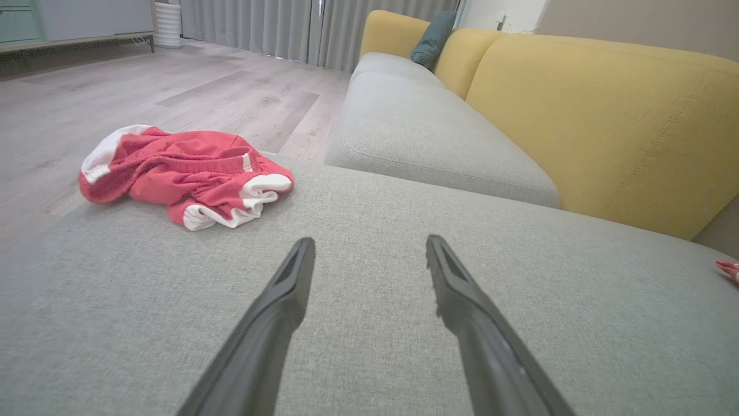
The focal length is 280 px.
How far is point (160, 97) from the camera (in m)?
1.54
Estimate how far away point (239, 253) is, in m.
0.24
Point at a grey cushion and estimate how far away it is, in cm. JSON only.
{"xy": [411, 134], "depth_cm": 66.9}
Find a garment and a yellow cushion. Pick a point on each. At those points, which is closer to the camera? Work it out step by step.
Garment: pixel (198, 172), depth ≈ 27.8 cm
Yellow cushion: pixel (616, 111), depth ≈ 60.1 cm
Depths: 27.8 < 60.1
Closer: garment
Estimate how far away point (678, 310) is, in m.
0.29
